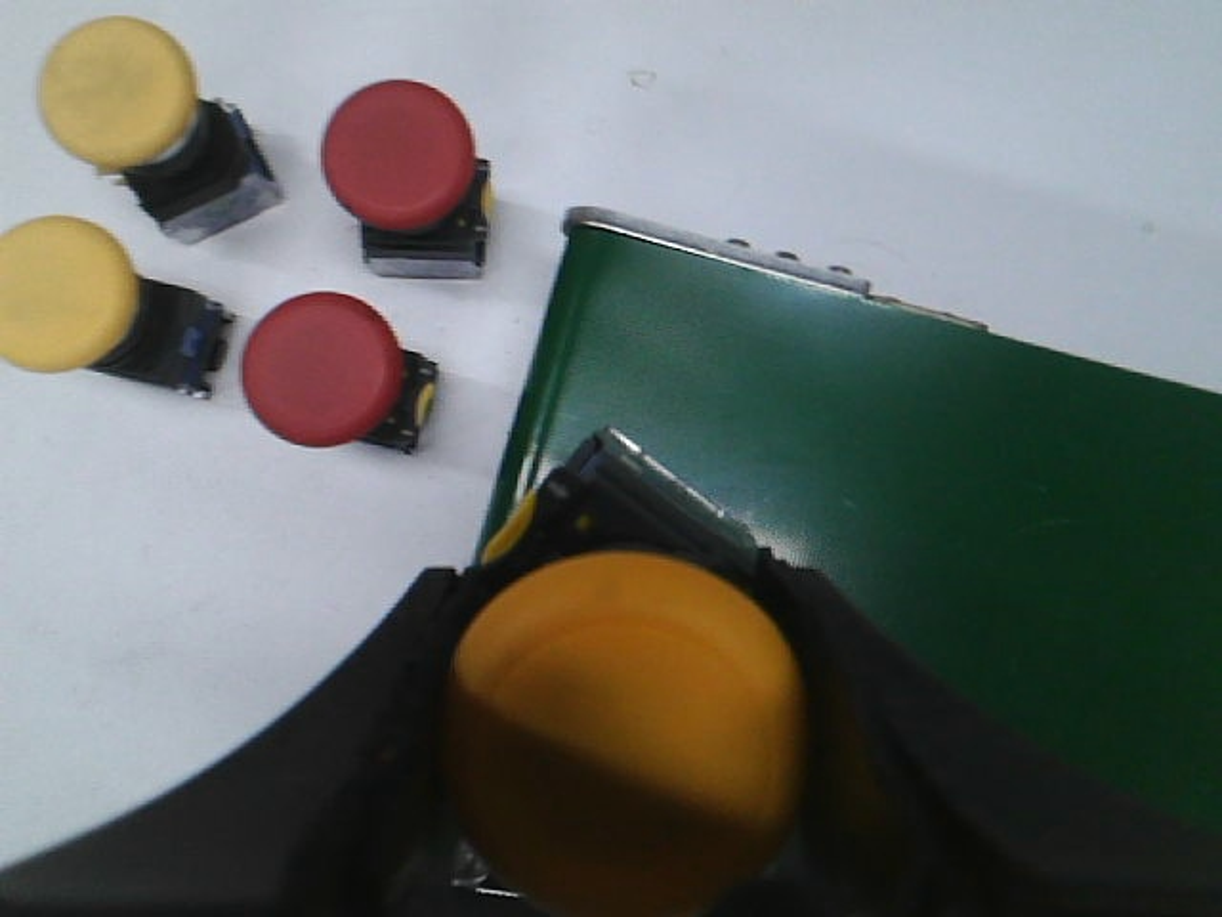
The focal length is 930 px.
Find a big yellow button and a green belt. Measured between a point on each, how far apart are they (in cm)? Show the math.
Big yellow button: at (627, 723), depth ≈ 9.4 cm
Green belt: at (917, 497), depth ≈ 23.8 cm
Offset across the image ≈ 7.6 cm
Depth offset = 23.8 − 9.4 = 14.4 cm
Straight-line distance = √(offset across the image² + depth offset²) = √(7.6² + 14.4²) = 16.3 cm
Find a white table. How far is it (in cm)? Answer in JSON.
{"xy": [193, 574], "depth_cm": 29.1}
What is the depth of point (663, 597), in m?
0.098
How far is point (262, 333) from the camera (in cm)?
22.6
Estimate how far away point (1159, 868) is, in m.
0.060
